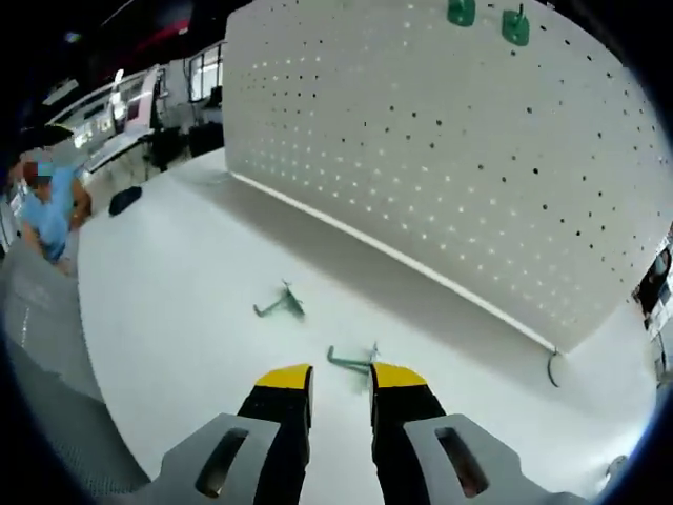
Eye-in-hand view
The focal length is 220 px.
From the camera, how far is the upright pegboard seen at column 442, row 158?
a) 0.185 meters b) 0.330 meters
a
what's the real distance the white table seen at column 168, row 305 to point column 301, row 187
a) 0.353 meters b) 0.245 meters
b
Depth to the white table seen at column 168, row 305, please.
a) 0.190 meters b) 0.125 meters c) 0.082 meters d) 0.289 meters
a
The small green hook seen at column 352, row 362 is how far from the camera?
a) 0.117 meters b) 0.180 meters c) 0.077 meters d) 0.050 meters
b
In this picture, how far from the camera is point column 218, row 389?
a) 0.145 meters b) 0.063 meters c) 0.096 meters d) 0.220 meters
a
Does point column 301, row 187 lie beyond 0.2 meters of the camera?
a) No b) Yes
b
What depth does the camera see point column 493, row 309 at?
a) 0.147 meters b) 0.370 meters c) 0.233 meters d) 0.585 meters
c
